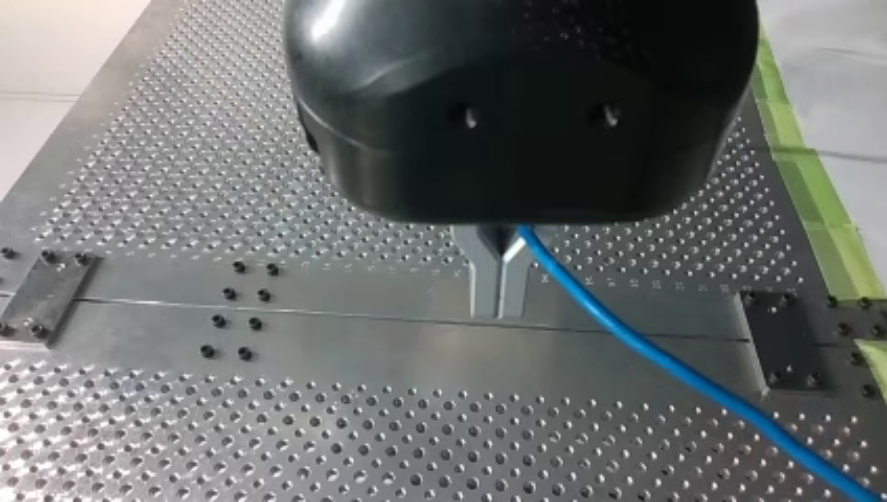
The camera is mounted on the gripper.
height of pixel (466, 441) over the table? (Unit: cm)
around 0.0 cm
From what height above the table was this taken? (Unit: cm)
around 43.8 cm
